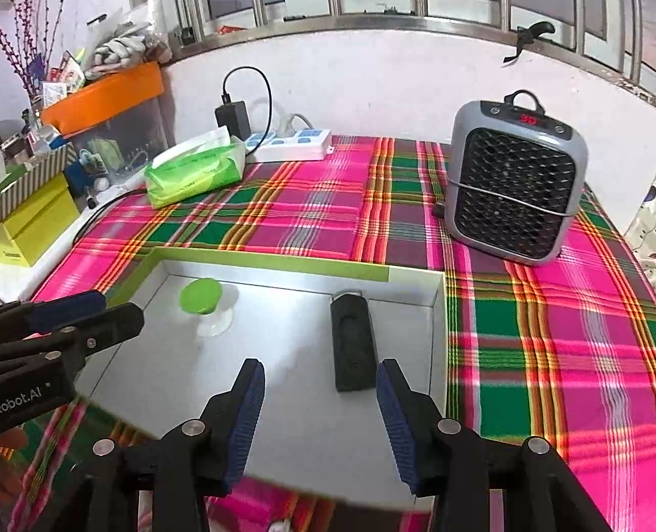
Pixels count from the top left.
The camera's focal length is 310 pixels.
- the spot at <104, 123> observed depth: 0.415 metres
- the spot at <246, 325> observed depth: 0.221 metres
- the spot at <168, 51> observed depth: 0.460 metres
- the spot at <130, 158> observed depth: 0.505 metres
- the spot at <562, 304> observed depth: 0.209 metres
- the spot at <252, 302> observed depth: 0.236 metres
